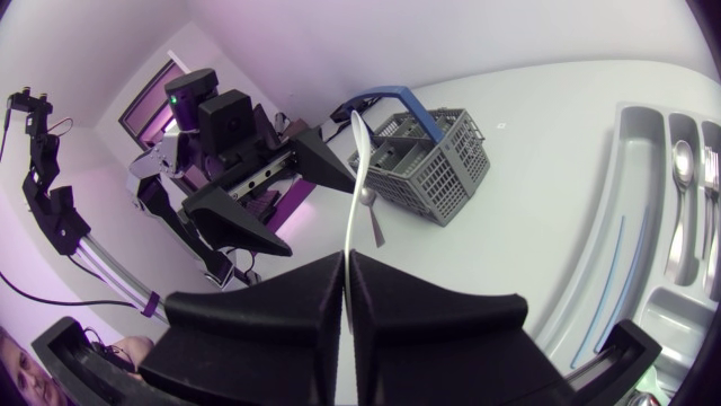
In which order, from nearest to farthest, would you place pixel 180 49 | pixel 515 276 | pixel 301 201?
pixel 515 276 < pixel 301 201 < pixel 180 49

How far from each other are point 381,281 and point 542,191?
1.115ft

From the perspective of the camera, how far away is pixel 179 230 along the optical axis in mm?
566

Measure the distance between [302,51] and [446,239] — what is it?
54.83 inches

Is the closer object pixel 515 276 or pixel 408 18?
pixel 515 276

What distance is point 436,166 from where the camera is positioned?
0.34 m

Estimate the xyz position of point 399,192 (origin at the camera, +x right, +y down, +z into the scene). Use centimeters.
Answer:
(7.7, 0.3, 39.5)

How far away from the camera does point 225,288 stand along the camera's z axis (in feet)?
1.88

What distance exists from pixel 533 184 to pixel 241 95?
383 mm

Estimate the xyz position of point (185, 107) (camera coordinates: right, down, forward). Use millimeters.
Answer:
(-172, -86, 218)

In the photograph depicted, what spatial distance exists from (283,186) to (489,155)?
102.2 cm

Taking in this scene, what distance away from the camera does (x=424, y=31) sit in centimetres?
68.7

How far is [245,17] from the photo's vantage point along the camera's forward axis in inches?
54.96

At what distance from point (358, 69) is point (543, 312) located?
3.922 ft

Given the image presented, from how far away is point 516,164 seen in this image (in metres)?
0.35

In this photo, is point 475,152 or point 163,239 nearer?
point 475,152

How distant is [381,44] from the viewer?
0.88m

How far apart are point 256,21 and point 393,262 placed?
5.649ft

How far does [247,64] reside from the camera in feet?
7.32

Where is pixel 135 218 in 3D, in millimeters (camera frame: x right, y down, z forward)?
(-1933, 253, 1702)

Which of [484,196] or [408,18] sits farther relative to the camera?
[408,18]

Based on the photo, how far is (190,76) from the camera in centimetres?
22.3

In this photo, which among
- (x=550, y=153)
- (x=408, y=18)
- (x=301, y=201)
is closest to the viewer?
(x=550, y=153)
